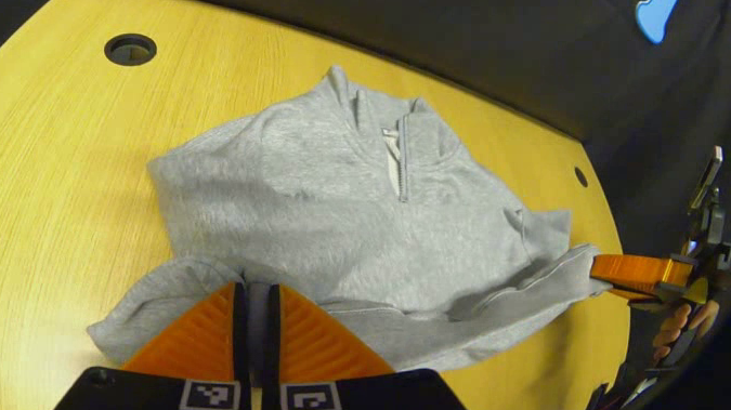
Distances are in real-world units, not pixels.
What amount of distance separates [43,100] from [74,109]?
33 mm

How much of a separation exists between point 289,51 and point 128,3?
210 mm

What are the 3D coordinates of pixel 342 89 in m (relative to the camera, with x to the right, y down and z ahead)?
(-0.019, -0.131, 0.330)

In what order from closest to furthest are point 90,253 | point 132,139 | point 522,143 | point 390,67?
point 90,253 < point 132,139 < point 390,67 < point 522,143

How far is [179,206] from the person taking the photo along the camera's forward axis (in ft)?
0.647

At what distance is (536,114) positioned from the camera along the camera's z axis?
0.614 metres

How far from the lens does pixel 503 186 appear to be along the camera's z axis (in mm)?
397

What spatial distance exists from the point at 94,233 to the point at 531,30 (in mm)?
589

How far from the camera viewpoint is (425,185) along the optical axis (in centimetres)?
33.7

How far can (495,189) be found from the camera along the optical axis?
38.7 cm

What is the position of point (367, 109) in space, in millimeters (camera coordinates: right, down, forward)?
(5, -105, 330)

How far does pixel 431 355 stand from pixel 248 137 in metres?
0.222

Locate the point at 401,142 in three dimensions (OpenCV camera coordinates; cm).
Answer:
(3.8, -7.2, 35.5)

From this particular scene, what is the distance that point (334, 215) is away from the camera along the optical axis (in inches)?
9.96

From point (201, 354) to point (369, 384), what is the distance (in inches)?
1.99

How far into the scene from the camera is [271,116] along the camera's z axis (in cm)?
26.9

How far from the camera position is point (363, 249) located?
25.2 centimetres

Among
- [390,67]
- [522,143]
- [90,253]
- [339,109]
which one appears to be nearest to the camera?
[90,253]

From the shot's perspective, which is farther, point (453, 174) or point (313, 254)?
point (453, 174)

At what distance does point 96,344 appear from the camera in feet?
0.465

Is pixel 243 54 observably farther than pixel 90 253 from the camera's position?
Yes

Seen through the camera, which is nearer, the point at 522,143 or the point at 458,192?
the point at 458,192

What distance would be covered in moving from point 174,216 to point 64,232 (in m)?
0.082
